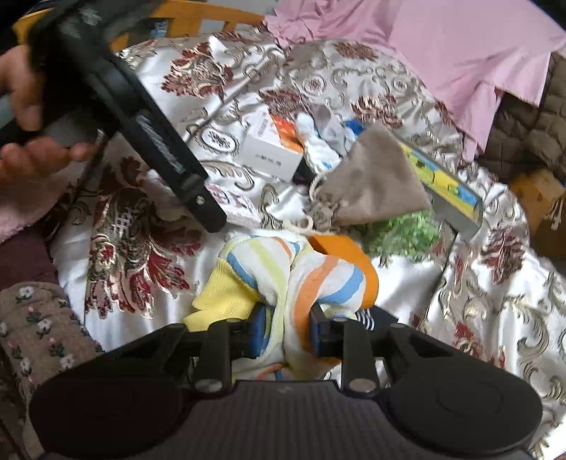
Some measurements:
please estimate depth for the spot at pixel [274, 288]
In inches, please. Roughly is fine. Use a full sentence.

Relative to the camera, the spot at pixel [274, 288] sits at a depth of 5 inches.

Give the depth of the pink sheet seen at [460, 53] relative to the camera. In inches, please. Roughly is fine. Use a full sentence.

The pink sheet seen at [460, 53] appears at a camera distance of 29 inches.

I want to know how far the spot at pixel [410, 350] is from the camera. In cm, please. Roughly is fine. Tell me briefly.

The depth of the spot at pixel [410, 350] is 7 centimeters.

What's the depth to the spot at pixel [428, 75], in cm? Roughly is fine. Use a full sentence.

The estimated depth of the spot at pixel [428, 75] from the camera is 85 centimeters.

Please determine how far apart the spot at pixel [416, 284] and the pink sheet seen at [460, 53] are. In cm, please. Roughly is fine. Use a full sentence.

The vector from the spot at pixel [416, 284] to the pink sheet seen at [460, 53] has a length of 119 centimeters.

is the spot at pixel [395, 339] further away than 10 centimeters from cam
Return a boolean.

false

